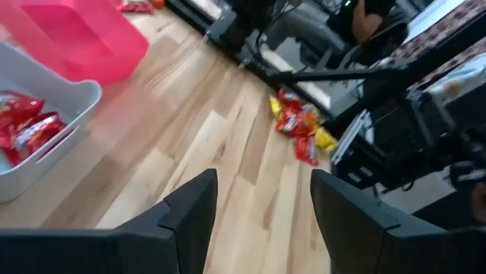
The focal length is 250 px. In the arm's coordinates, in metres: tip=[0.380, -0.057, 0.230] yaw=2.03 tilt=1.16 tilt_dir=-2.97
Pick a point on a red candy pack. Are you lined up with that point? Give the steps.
Red candy pack: at (44, 125)
Spot straight below the gripper: below the image
Gap right in the image ~ -0.140 m
Gap up in the image ~ 0.125 m
Image right, in the arm's axes = (cos(yaw), sin(yaw)) = (cos(2.03), sin(2.03)) = (-0.443, 0.896)
Image up, in the arm's axes = (-sin(yaw), cos(yaw)) = (-0.896, -0.443)
Move = gap right * image right + gap up * image up = -0.140 * (-0.443, 0.896) + 0.125 * (-0.896, -0.443) = (-0.050, -0.181) m
New position = tip + move = (0.380, -0.057) + (-0.050, -0.181) = (0.330, -0.238) m
Length of the move = sqrt((-0.050)**2 + (-0.181)**2) = 0.188 m
Lined up (within 0.02 m)? 0.188 >= 0.02, so no
